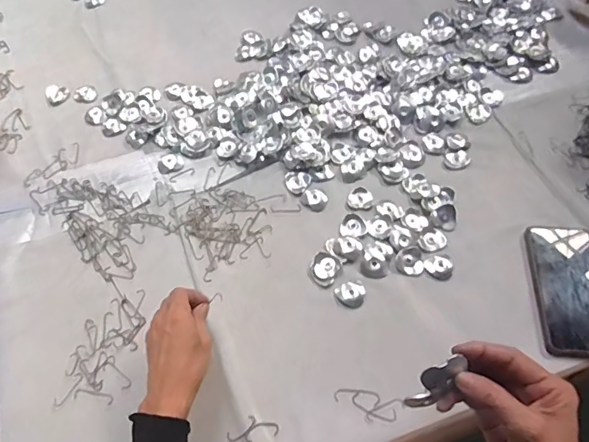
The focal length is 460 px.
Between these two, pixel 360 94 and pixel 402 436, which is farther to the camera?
pixel 360 94

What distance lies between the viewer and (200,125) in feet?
2.37

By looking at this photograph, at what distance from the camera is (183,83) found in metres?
0.77

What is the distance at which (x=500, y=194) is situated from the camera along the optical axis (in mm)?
662

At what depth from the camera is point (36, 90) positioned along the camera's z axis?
0.77 meters

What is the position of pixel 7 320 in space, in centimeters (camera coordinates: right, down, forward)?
(-36.2, 12.5, 55.1)

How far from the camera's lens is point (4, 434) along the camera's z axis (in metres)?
0.48

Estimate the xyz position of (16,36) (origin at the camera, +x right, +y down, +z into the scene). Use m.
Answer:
(-0.509, -0.333, 0.849)

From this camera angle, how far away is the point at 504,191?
663 mm

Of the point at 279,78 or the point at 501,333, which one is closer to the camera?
the point at 501,333

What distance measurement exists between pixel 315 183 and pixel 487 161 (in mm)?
250

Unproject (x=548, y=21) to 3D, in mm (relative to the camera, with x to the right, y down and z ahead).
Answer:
(434, -338, 862)

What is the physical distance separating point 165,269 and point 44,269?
0.534 ft

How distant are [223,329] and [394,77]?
49.1 centimetres

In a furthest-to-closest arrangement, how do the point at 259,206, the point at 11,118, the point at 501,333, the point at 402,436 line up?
the point at 11,118, the point at 259,206, the point at 501,333, the point at 402,436

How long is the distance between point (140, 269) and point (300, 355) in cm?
23.7

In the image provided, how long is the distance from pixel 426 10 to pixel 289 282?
1.915ft

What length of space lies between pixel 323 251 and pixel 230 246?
123 millimetres

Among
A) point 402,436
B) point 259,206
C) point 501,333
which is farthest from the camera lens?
point 259,206

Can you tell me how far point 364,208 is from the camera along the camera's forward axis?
64.7 centimetres

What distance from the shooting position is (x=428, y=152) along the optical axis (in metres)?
0.71

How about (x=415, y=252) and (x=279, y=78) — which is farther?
(x=279, y=78)

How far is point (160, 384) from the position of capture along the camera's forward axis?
1.322 ft
